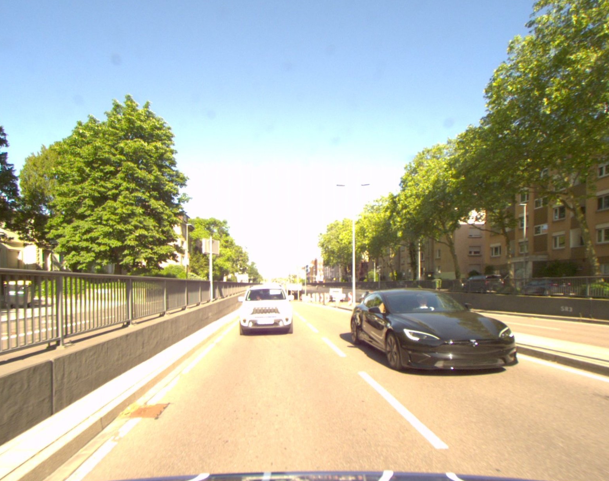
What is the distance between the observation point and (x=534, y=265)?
125 feet

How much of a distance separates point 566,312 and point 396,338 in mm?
15909

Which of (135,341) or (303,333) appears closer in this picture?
(135,341)

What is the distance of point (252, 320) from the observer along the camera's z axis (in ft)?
36.2

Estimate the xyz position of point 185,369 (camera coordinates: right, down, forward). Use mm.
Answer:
(-2558, 2726, 7040)

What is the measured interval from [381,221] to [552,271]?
82.7ft

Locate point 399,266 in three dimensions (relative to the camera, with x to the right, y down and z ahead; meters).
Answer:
(20.08, 5.93, 80.18)

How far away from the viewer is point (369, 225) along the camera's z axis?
60.7m

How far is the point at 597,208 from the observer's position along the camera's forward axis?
33.7 metres

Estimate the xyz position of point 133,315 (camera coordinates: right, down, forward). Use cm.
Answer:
(-356, 153, 691)

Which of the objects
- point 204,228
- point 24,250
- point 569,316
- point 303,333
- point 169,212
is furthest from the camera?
point 204,228

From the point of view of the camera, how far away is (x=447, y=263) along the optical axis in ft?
195

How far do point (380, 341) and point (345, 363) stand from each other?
1057 mm

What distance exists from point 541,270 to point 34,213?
1895 inches

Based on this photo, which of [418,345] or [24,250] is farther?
[24,250]

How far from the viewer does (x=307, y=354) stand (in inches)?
345

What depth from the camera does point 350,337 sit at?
379 inches

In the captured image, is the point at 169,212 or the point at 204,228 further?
the point at 204,228

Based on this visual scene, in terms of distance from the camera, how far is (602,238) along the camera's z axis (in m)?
34.2

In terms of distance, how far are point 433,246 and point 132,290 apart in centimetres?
6249

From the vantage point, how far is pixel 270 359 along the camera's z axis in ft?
26.3

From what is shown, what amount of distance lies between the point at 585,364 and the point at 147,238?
23702mm

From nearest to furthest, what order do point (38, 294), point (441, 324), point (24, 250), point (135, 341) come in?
point (38, 294), point (135, 341), point (441, 324), point (24, 250)
